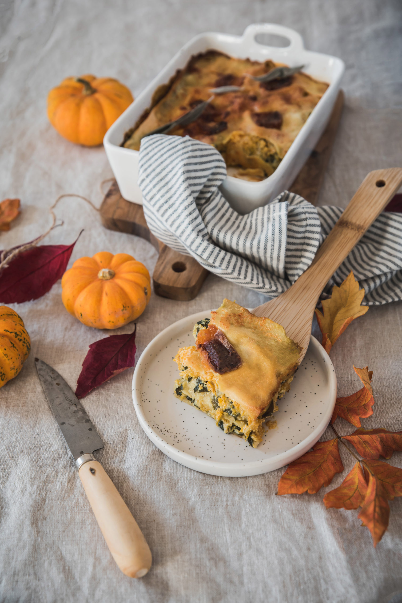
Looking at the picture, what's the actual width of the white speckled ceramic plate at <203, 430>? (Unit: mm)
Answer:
165 millimeters.
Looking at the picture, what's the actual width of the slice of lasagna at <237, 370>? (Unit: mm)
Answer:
93 millimeters.
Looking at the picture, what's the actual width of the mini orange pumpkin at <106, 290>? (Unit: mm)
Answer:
83 millimeters.
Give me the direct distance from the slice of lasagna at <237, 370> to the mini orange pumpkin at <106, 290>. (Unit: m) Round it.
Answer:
0.16 meters.
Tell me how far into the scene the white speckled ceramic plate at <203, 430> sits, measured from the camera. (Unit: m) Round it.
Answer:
0.55 meters.
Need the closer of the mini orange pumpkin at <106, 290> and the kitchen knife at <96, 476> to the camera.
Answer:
The kitchen knife.
